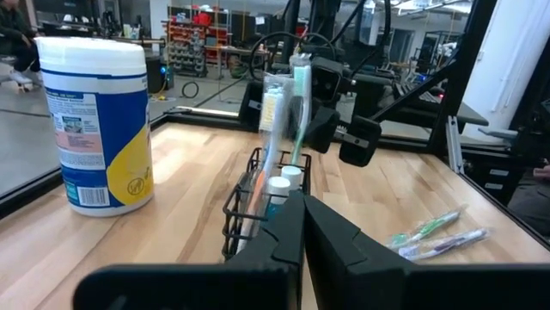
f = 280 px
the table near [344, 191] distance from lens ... 492 millimetres.
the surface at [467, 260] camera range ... 355 millimetres.
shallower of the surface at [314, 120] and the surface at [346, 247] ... The surface at [346, 247].
